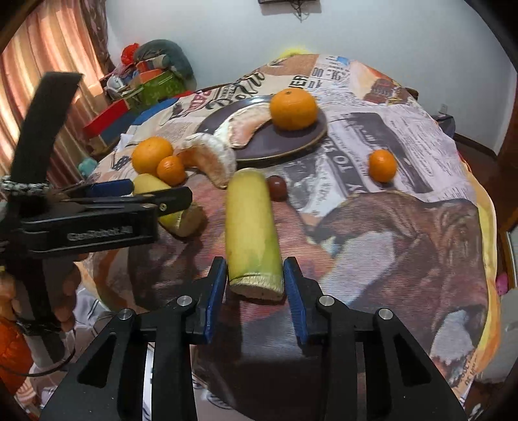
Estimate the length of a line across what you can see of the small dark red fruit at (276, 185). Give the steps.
Physical span ≈ 2.5 cm
Endpoints: (274, 175), (281, 201)
Apparent span = √((281 - 274)² + (201 - 175)²) = 27 px
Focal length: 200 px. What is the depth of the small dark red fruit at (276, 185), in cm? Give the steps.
Depth = focal length × physical span / apparent span = 200 × 2.5 / 27 = 18.5 cm
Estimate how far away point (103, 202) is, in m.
0.09
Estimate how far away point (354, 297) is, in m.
0.12
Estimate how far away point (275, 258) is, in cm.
12.1
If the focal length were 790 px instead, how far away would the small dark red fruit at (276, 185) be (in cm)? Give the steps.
Depth = focal length × physical span / apparent span = 790 × 2.5 / 27 = 73.1 cm
